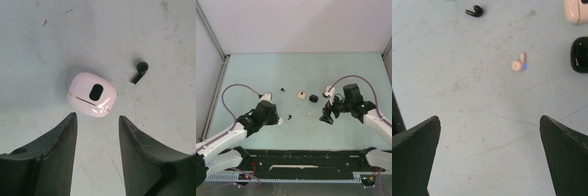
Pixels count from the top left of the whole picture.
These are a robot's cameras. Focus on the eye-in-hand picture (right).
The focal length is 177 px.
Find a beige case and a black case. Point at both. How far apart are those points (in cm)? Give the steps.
Beige case: at (580, 9), depth ≈ 25.0 cm
Black case: at (587, 54), depth ≈ 24.4 cm
Gap across the image ≈ 6.7 cm
Depth gap = 25.0 − 24.4 = 0.6 cm
Straight-line distance = √(gap across the image² + depth gap²) = √(6.7² + 0.6²) = 6.7 cm
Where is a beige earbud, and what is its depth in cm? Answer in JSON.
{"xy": [518, 64], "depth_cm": 26.2}
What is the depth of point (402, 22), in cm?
31.0
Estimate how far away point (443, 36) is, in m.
0.297
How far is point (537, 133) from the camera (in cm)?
26.3
